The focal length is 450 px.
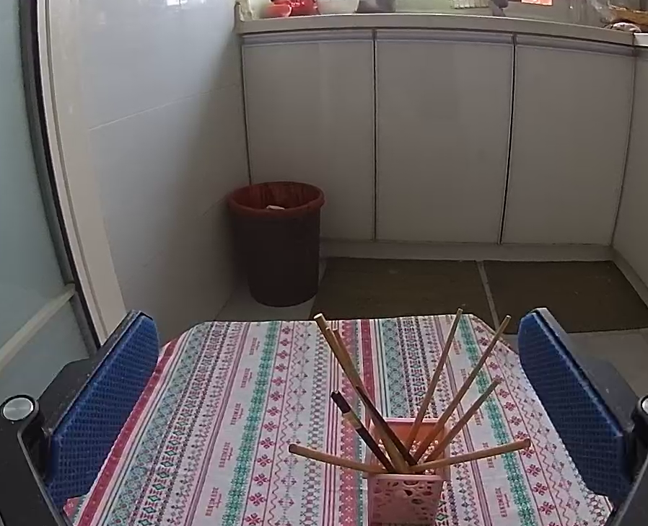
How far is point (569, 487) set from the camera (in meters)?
0.41

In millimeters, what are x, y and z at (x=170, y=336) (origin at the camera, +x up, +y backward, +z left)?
(-176, -963, 346)

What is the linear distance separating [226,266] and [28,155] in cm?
87.9

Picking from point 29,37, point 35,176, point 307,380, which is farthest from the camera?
point 307,380

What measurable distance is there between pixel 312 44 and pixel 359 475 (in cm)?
111.1

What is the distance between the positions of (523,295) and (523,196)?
305mm

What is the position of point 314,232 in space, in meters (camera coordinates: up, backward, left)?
(0.084, -1.222, 0.025)

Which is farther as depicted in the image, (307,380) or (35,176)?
(307,380)

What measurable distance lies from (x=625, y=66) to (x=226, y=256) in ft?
4.34

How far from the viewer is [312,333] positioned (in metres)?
0.71

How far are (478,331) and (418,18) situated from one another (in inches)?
34.23

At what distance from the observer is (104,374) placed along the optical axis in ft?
0.28

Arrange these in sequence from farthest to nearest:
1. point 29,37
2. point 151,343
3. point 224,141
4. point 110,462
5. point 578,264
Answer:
point 578,264
point 224,141
point 110,462
point 29,37
point 151,343

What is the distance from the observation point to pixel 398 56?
3.725ft

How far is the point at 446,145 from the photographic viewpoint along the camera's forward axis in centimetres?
123.3

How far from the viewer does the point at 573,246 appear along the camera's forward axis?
51.79 inches

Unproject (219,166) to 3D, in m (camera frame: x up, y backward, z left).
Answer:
(0.256, -1.165, 0.287)

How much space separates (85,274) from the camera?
19.98 inches

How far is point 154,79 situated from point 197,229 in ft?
1.29

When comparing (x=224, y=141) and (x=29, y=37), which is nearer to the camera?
(x=29, y=37)

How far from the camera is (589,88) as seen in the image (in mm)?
1062

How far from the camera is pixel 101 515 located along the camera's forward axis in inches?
15.79

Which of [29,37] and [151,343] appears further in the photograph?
[29,37]
